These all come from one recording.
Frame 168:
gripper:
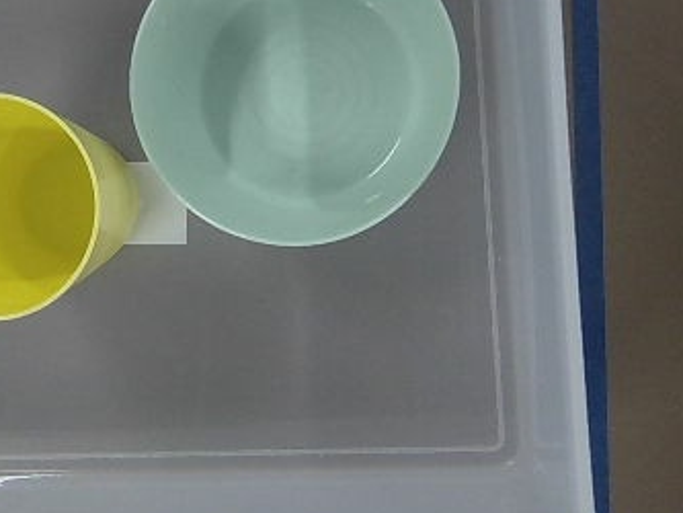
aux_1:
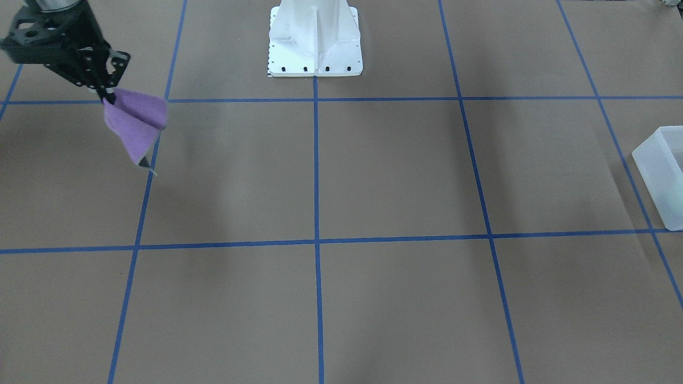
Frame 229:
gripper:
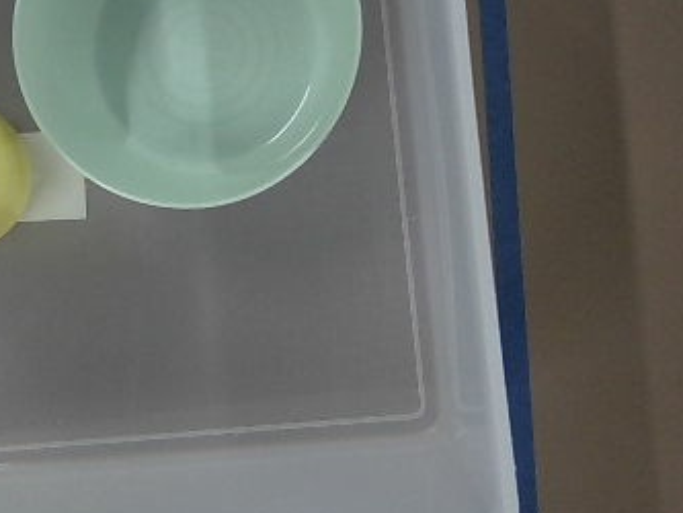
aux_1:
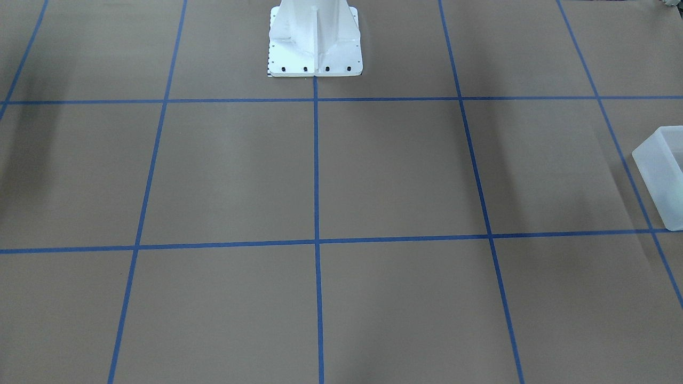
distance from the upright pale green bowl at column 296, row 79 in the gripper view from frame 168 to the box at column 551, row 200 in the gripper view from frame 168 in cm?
12.7
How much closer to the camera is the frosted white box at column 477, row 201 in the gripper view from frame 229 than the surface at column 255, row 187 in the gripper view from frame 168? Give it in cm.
11.1
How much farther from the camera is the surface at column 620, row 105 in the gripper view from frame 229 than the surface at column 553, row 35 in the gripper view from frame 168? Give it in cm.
8.0
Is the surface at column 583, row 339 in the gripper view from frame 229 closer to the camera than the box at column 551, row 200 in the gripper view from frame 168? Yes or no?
no
